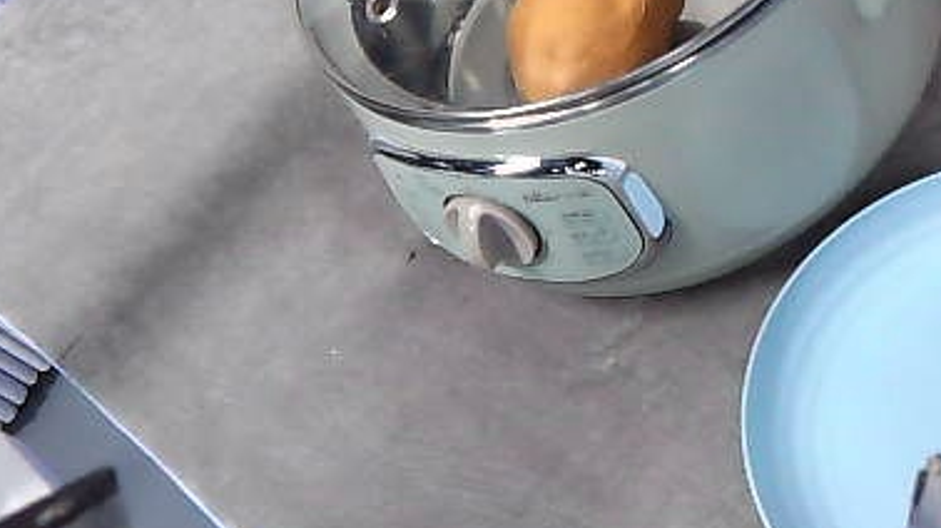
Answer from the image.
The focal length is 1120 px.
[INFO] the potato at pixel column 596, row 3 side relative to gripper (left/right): right
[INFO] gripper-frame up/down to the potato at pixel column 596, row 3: up by 15 mm
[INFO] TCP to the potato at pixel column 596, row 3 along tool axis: 336 mm
